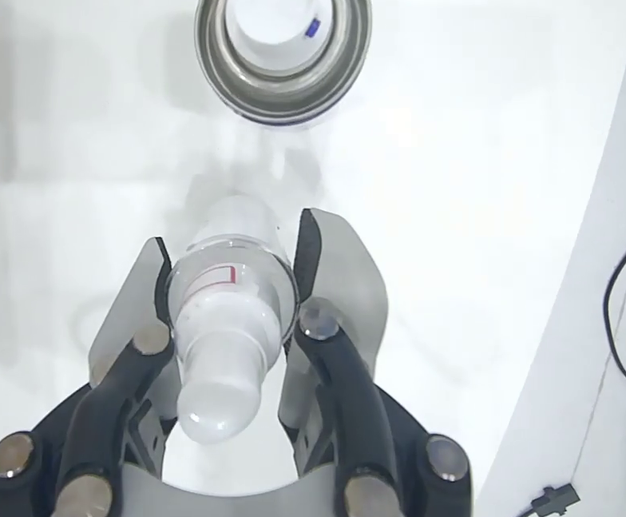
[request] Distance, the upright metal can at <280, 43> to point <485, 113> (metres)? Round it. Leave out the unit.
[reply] 0.14
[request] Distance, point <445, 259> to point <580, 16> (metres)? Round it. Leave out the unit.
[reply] 0.12
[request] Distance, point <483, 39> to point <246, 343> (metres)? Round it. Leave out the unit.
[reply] 0.17
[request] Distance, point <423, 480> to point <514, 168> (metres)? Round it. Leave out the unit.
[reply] 0.16
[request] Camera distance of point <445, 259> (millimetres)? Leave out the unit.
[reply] 203
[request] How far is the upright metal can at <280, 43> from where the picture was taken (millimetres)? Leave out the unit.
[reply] 69
